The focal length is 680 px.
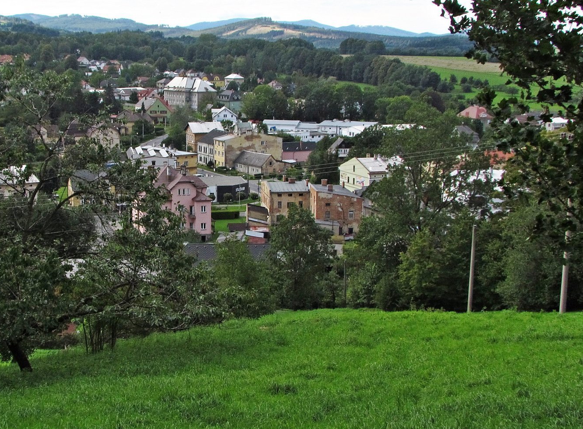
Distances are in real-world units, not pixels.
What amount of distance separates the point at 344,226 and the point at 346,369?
60052mm

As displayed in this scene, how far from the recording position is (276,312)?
29.3 m

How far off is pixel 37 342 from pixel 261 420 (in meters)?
8.35

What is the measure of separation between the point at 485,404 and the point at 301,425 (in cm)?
276

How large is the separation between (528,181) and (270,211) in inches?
2556

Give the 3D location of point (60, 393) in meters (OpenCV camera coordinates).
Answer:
(-3.69, 2.87, 10.42)

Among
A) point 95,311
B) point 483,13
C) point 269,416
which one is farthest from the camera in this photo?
point 95,311

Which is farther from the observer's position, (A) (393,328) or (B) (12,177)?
(A) (393,328)

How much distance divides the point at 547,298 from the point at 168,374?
81.3ft

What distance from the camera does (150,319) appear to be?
1437 centimetres

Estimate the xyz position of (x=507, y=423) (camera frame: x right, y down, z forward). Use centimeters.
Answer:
(253, 248, 813)

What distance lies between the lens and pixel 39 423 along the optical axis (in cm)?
802

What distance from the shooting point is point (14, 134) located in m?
14.6

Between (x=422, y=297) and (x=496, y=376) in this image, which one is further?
(x=422, y=297)

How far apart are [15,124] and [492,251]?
27.8 metres

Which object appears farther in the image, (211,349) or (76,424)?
(211,349)

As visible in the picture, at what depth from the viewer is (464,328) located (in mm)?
17184

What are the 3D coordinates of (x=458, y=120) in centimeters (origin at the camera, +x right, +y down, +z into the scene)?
(1081, -610, 4612)

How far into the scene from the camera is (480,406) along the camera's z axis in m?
9.28

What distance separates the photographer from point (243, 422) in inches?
326

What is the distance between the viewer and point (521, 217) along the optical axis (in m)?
34.1

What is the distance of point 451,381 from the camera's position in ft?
37.3

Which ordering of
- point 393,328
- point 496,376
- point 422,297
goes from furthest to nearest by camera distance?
point 422,297 > point 393,328 > point 496,376
